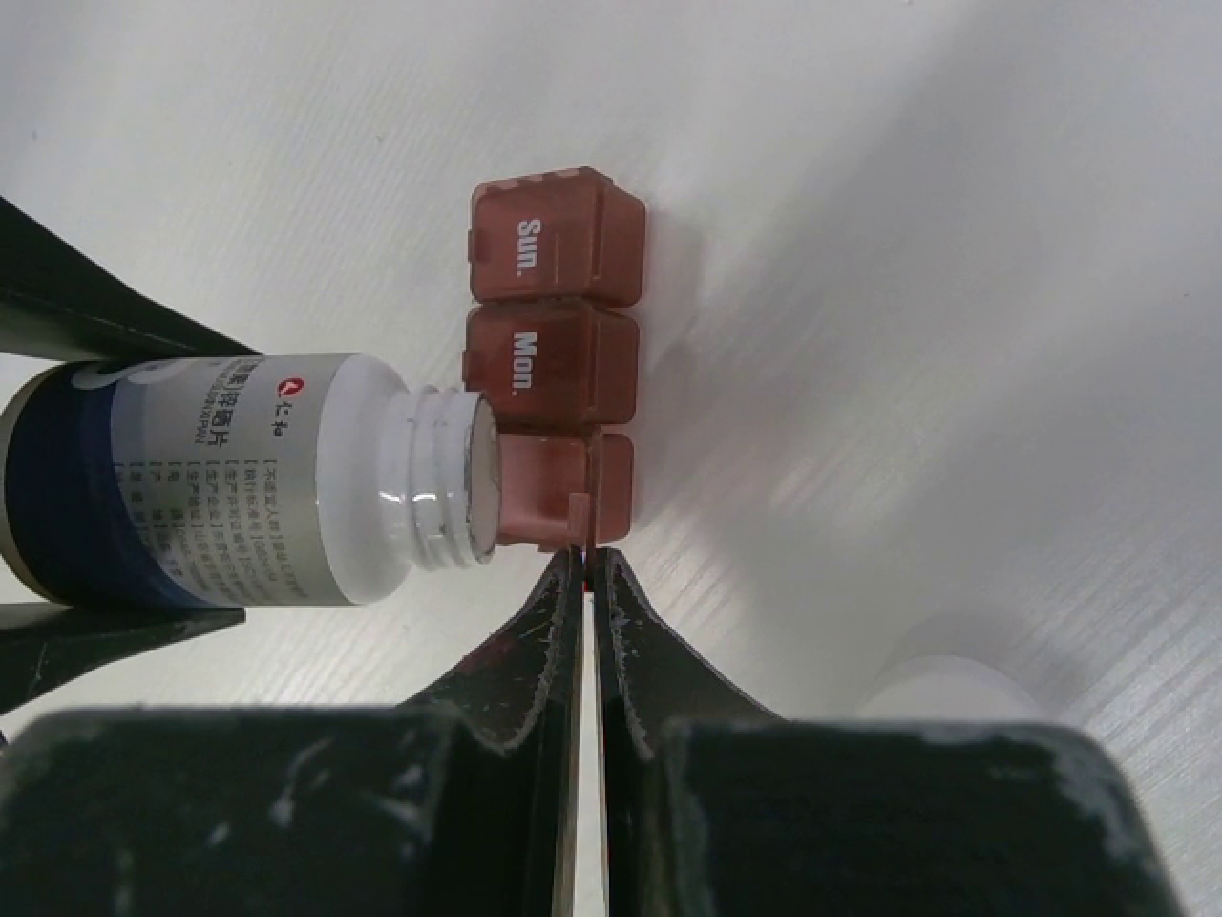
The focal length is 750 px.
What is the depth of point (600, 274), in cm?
16.6
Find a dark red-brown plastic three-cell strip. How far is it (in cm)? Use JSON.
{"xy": [558, 237], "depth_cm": 16.9}
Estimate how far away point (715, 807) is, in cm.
3.1
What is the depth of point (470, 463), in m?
0.138
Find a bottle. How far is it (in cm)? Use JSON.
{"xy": [226, 478], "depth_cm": 12.8}
